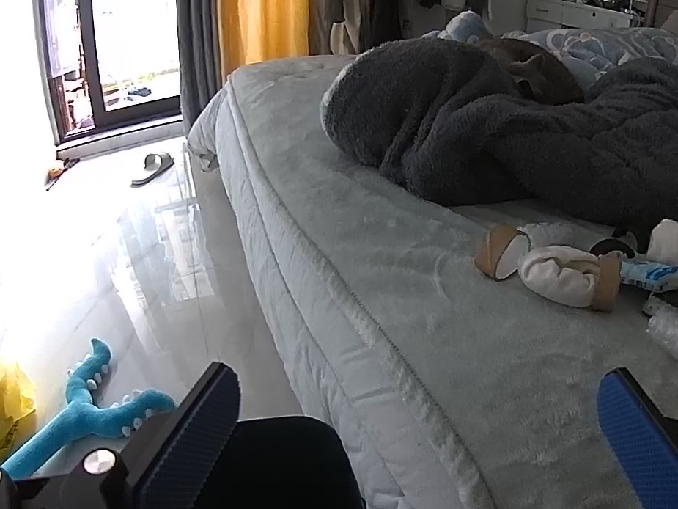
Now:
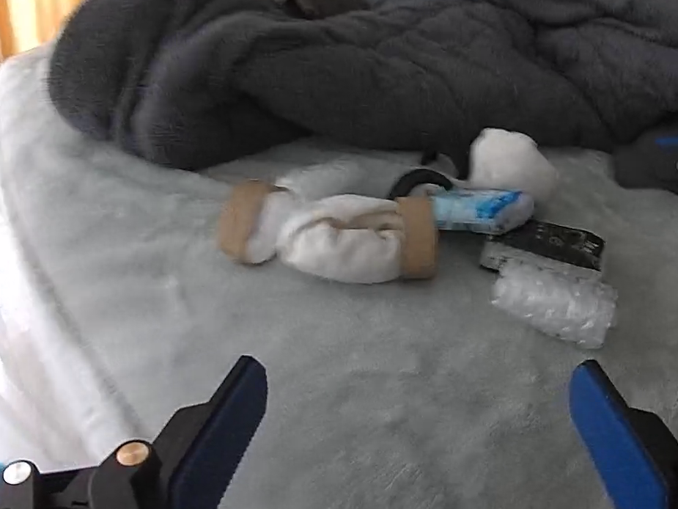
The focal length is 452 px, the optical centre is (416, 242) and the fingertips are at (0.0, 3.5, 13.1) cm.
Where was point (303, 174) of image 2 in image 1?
[535, 227]
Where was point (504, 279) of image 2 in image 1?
[656, 317]
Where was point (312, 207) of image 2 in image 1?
[543, 250]
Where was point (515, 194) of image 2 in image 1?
[674, 268]
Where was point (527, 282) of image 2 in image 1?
[669, 321]
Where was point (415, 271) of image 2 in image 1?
[601, 303]
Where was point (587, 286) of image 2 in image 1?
out of view
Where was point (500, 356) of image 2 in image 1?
[643, 365]
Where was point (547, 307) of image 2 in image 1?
[677, 338]
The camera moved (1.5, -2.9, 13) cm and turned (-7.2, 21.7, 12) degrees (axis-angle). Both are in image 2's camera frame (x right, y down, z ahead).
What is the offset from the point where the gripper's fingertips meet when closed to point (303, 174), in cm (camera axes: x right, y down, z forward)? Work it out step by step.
Match in image 1: (535, 227)
Lens distortion: too large to triangulate
Depth ≈ 28.3 cm
Right of the camera ≈ -7.3 cm
Down from the camera ≈ -4.4 cm
Offset = (right, down, depth) − fingertips = (-7.3, -4.4, 28.3) − (0.0, 3.5, 13.1) = (-7.3, -7.9, 15.2) cm
Between the fingers? no
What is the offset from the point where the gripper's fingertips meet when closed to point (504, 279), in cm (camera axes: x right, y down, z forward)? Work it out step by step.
Match in image 1: (656, 317)
Lens distortion: noticeable, but triangulation still works here
Without the rotation = (656, 317) rotated by (7.2, -21.7, -12) degrees = (469, 226)
Parallax in y = 226 − 279 = -53 px
Pixels from centre = 226 − 242 = -16 px
Depth = (focal length × move down − pixels from centre × move ahead) / parallax = (452 × (-2.9) − (-16) × 13) / (-53) = (-1310.8 − (-208)) / (-53) = -1102.8 / (-53) = 20.8 cm
Right of the camera = (x − centre x) × depth / focal length = (504 − 416) × 20.8 / 452 = 4.0 cm
Down from the camera = (y − centre y) × depth / focal length = (279 − 242) × 20.8 / 452 = 1.7 cm
Offset = (right, down, depth) − fingertips = (4.0, 1.7, 20.8) − (0.0, 3.5, 13.1) = (4.0, -1.8, 7.7) cm
Between the fingers? no
